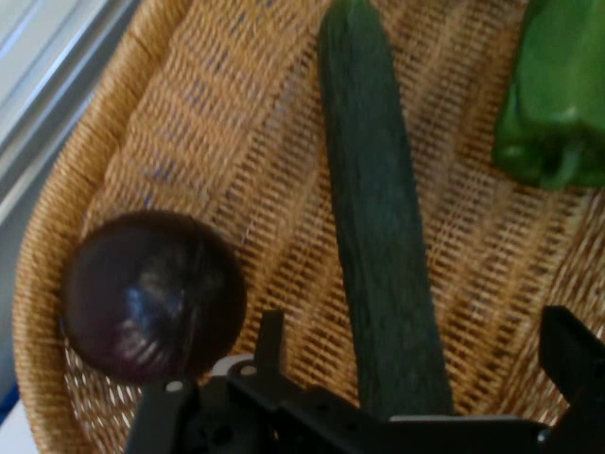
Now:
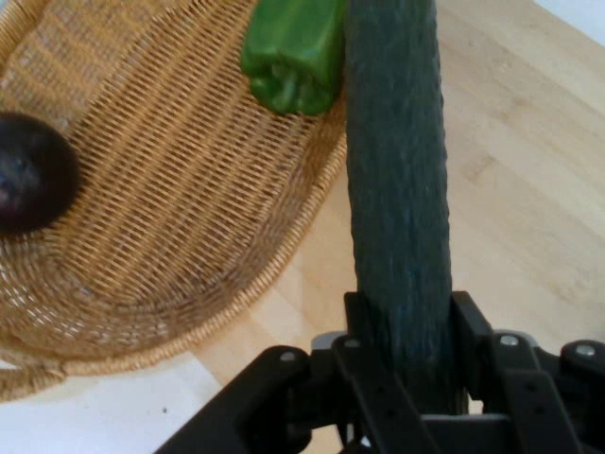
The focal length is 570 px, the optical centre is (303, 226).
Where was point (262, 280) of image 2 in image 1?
out of view
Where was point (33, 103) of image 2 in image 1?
[162, 172]
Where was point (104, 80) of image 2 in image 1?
[252, 130]
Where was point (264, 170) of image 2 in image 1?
[510, 272]
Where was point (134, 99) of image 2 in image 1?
[300, 159]
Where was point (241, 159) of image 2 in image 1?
[471, 253]
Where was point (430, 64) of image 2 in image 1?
out of view
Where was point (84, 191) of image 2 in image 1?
[243, 300]
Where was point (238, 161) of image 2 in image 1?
[467, 256]
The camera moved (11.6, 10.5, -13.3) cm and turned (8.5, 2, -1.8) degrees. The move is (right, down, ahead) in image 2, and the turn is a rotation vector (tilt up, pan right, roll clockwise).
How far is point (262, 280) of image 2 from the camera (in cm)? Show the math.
In image 1: out of view, so can't triangulate
Depth by eye ~ 30.5 cm
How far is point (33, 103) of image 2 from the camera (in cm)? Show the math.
In image 1: (162, 172)
Lens distortion: small
Without the rotation = (162, 172) rotated by (-8.5, -2, 1.8) degrees = (142, 252)
Shift in y = 252 - 103 = 149 px
Pixels from centre = 252 - 226 = 26 px
Depth = (focal length * move down - pixels from centre * move ahead) / shift = (570 * 10.5 - 26 * (-13.3)) / 149 = (5985 - (-345.8)) / 149 = 6330.8 / 149 = 42.5 cm
